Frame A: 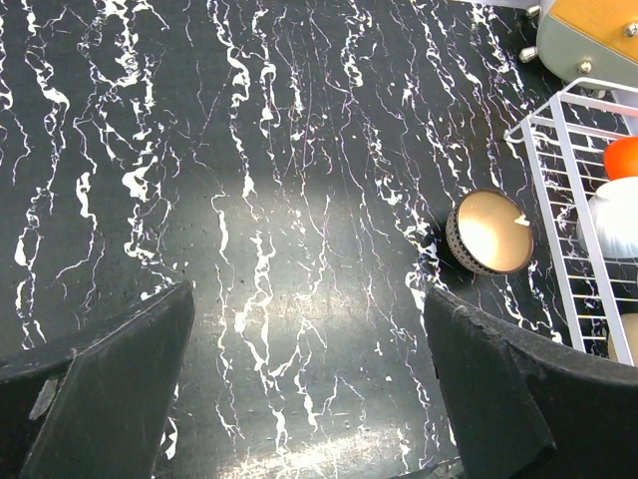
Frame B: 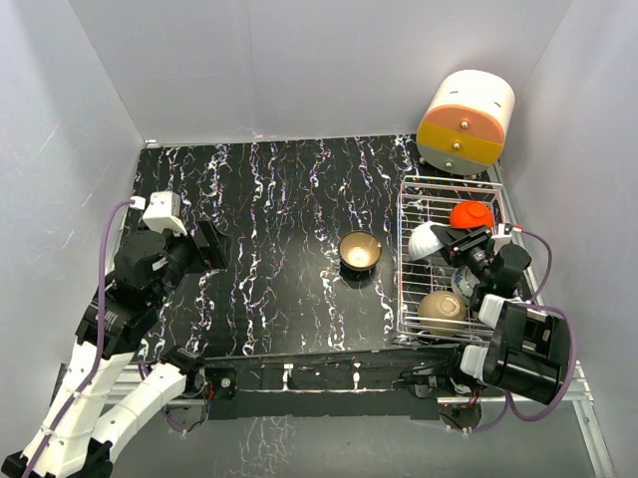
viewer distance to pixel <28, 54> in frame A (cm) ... 44.9
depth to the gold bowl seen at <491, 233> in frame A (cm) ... 51.3
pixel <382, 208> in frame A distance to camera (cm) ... 51.1
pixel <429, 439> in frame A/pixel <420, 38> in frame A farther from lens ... pixel <420, 38> in frame A
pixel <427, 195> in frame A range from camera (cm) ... 53.8
